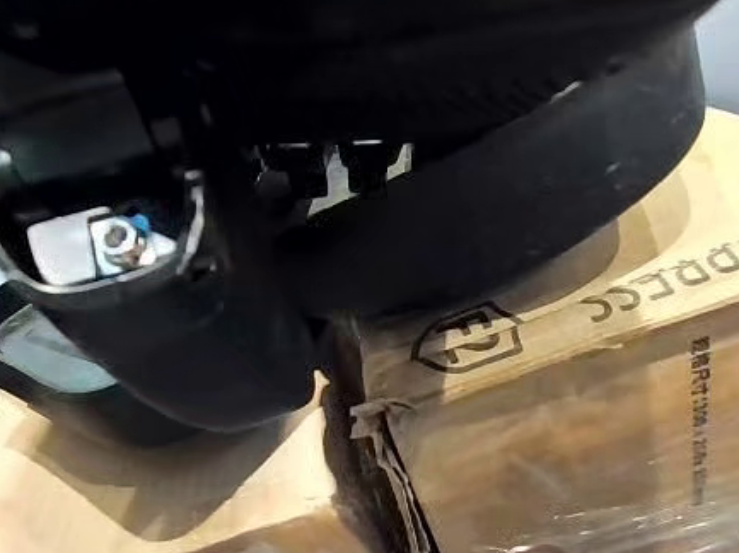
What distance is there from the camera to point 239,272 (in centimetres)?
6.9

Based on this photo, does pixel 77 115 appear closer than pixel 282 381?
Yes

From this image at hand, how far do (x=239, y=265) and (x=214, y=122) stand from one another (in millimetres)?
18

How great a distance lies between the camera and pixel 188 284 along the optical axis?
0.203 feet

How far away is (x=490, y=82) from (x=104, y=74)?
0.044 meters

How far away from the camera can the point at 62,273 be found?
60 mm

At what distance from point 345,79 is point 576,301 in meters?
0.082

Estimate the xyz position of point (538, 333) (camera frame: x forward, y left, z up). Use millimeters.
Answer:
(117, -37, -13)

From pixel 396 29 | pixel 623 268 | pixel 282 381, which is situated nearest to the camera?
pixel 396 29

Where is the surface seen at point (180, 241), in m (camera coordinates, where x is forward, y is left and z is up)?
(0.061, 0.023, 0.004)

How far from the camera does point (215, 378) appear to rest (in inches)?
2.94

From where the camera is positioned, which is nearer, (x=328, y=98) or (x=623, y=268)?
(x=328, y=98)

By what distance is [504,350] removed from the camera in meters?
0.116

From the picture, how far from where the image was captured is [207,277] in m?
0.063

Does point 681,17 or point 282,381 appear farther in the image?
point 282,381

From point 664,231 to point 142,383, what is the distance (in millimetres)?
122

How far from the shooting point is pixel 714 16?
0.558 ft

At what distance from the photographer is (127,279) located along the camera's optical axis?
59mm

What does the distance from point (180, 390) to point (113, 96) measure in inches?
1.60

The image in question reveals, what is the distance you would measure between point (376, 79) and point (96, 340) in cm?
4.8

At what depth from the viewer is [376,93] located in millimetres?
65

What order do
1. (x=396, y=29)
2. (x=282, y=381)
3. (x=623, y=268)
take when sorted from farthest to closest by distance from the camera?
(x=623, y=268) → (x=282, y=381) → (x=396, y=29)

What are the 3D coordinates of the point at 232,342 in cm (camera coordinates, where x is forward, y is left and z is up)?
(7.1, 2.0, -0.9)
